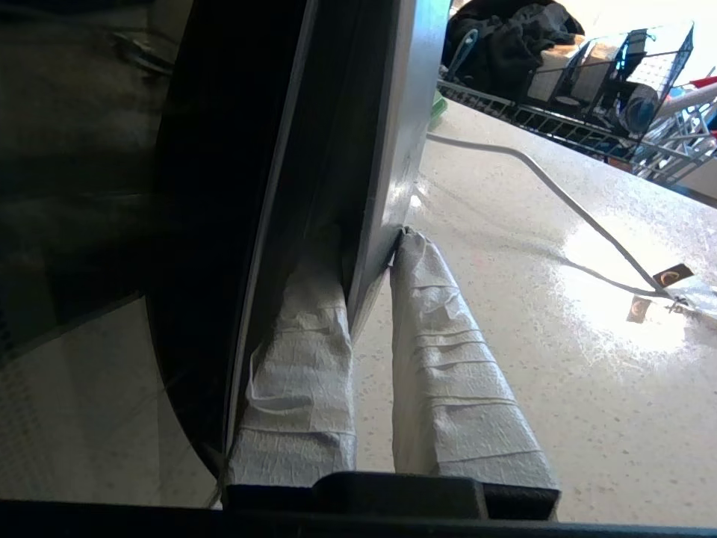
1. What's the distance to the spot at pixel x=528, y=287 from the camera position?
Approximately 42.2 cm.
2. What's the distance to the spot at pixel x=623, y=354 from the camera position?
Approximately 39.6 cm.
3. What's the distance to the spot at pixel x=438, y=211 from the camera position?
Approximately 46.5 cm.
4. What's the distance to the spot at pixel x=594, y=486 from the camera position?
Approximately 30.0 cm.
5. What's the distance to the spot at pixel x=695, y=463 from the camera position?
Approximately 33.7 cm.
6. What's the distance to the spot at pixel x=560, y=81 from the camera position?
Approximately 112.7 cm.
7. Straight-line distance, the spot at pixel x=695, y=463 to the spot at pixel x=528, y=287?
Around 16.4 cm, point to point.
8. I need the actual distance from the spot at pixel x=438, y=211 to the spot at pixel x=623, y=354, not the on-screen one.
~19.4 cm
